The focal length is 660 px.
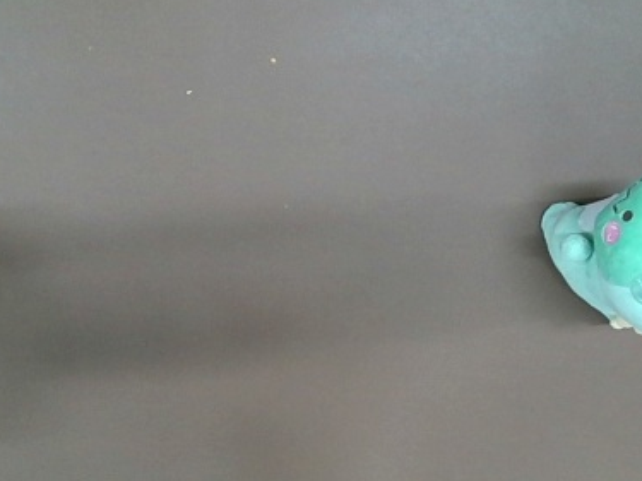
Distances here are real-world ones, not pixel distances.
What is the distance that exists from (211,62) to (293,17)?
0.278ft

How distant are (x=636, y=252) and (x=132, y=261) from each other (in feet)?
1.478

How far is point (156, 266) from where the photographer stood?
0.655m

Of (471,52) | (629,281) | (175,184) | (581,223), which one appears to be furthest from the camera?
(175,184)

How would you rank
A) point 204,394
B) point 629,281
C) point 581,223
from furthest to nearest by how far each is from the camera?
1. point 204,394
2. point 581,223
3. point 629,281

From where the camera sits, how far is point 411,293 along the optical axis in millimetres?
646

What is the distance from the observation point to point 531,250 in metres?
0.631

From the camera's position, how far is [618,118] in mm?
602

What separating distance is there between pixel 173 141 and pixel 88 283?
169mm

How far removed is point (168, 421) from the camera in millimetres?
689

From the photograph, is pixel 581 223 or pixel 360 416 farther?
pixel 360 416

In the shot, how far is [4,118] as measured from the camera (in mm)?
632

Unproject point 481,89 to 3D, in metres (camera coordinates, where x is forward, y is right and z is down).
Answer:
(0.604, 0.146, -0.136)

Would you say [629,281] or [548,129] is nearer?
[629,281]

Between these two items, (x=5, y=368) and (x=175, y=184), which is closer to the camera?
(x=175, y=184)

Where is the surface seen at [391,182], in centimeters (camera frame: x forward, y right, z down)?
(62.6, 6.6, -5.4)

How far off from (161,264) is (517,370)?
1.213ft

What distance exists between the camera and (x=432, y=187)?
625 millimetres

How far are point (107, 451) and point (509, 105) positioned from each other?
21.20 inches

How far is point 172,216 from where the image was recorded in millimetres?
644

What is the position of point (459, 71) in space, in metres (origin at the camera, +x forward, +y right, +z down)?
(0.602, 0.125, -0.152)

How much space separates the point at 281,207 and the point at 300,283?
7.6cm

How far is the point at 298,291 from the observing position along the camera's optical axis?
2.140 ft
